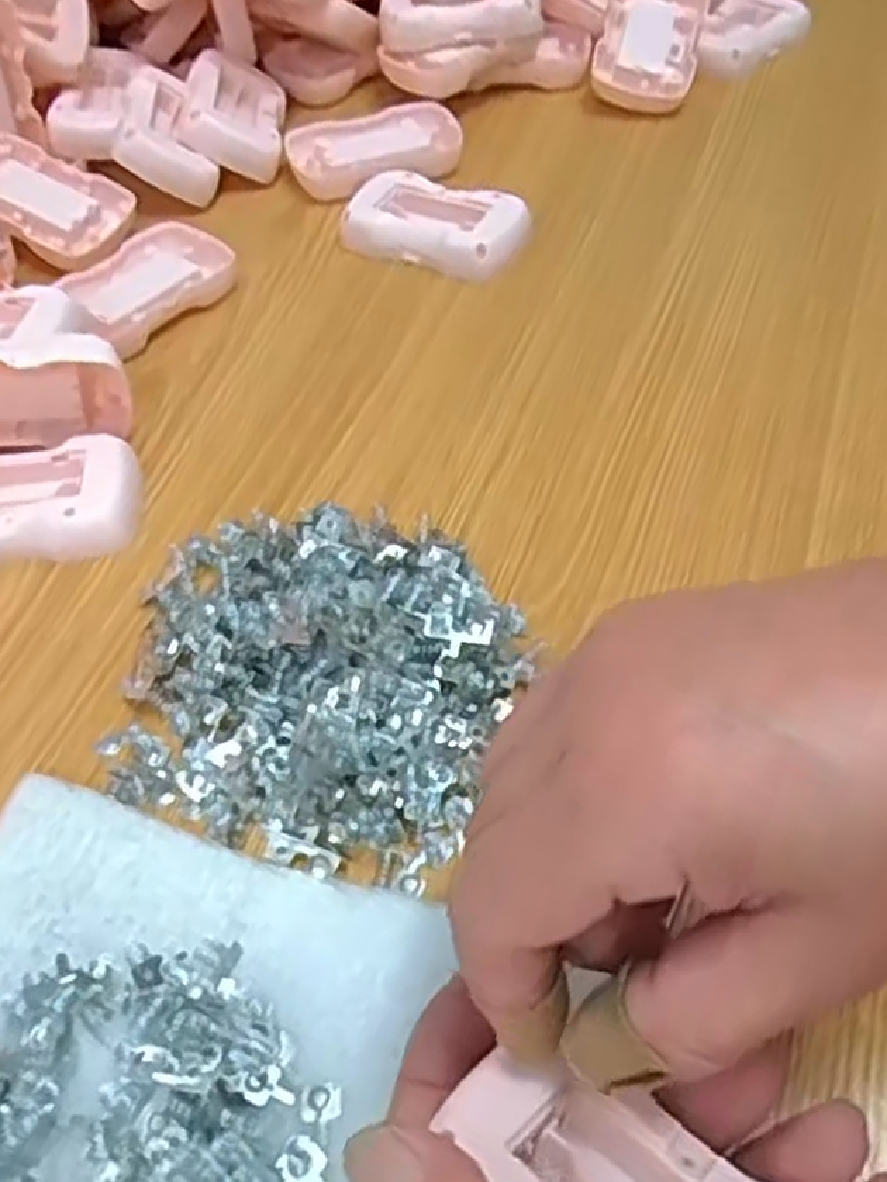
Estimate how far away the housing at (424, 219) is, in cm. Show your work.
Edge pixels: (346, 203), (522, 244)
Physical span ≈ 8.6 cm
Apparent span = √((522 - 346)² + (244 - 203)²) = 181 px
Focal length ≈ 1060 px
Depth = focal length × physical span / apparent span = 1060 × 8.6 / 181 = 50.4 cm
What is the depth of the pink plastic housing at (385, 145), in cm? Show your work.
Edge pixels: (290, 168), (462, 131)
Physical span ≈ 9.1 cm
Apparent span = √((462 - 290)² + (168 - 131)²) = 176 px
Depth = focal length × physical span / apparent span = 1060 × 9.1 / 176 = 54.8 cm
